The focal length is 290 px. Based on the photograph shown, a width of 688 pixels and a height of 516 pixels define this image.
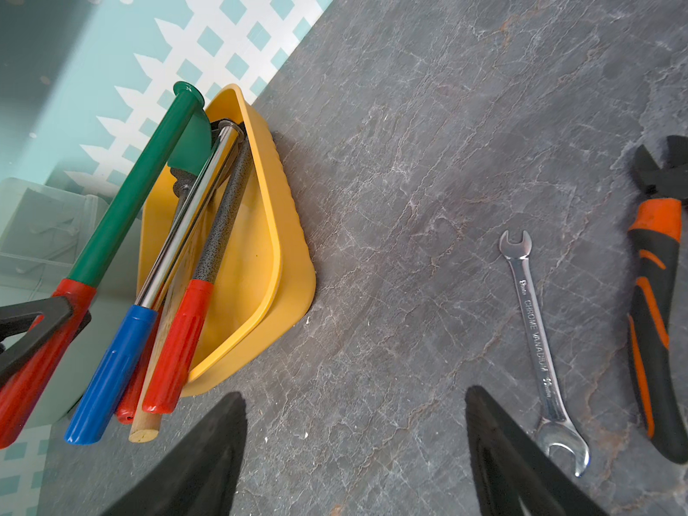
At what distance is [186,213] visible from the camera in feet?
1.108

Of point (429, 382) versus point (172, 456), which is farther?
point (429, 382)

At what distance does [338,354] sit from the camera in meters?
0.270

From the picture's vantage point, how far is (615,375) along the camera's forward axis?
15.9 cm

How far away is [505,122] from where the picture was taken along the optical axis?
0.766ft

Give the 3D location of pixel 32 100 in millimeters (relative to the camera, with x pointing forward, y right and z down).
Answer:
(444, -470, -222)

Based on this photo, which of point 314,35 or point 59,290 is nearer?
point 59,290

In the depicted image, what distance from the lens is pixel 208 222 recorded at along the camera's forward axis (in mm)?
359

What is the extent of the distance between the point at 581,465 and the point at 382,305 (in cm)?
15.2

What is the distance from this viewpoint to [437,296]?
0.754 ft

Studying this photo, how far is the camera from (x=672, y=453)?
0.129m

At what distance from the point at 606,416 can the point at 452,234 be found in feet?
0.454

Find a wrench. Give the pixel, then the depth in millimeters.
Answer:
(535,339), 181 millimeters

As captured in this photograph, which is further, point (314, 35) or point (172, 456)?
point (314, 35)

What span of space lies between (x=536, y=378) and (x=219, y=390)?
0.331 meters

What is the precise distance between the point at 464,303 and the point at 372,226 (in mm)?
112

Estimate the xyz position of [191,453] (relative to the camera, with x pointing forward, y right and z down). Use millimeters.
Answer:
(71, -36, 43)

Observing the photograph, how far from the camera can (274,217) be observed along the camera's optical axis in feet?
0.868
